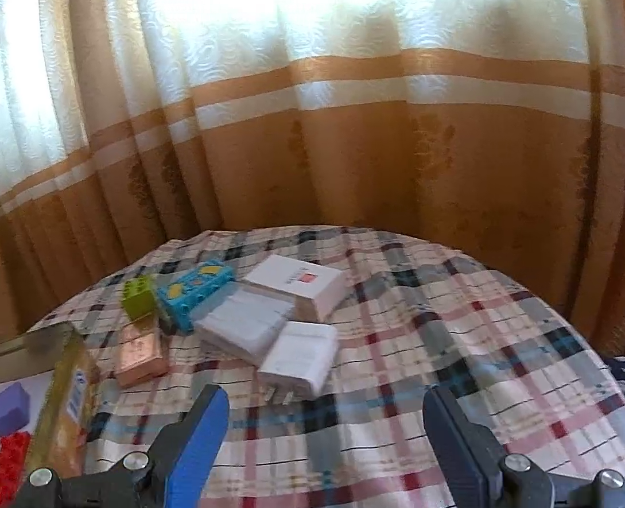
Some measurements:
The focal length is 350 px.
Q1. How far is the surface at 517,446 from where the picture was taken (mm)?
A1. Approx. 131 millimetres.

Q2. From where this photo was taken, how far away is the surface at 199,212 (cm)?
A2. Approx. 56.1 centimetres.

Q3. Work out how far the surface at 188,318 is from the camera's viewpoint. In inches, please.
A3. Approx. 10.7 inches.

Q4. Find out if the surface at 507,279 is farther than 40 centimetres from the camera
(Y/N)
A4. N.

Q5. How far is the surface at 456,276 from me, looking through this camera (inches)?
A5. Approx. 10.3 inches.

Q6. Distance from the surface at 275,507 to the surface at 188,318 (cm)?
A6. Approx. 17.3 centimetres.

